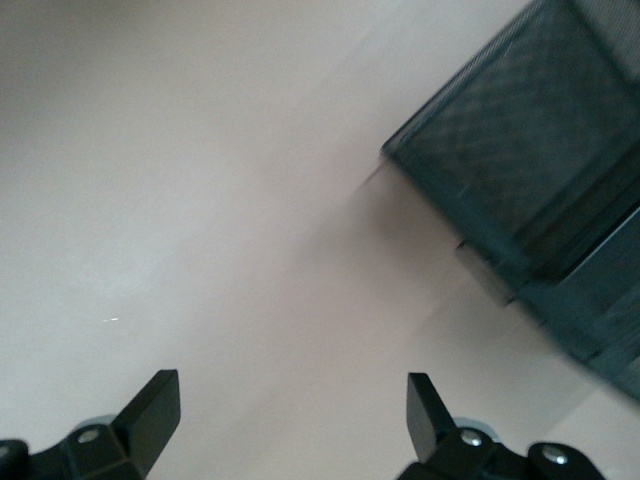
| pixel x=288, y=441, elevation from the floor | 0 mm |
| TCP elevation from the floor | 245 mm |
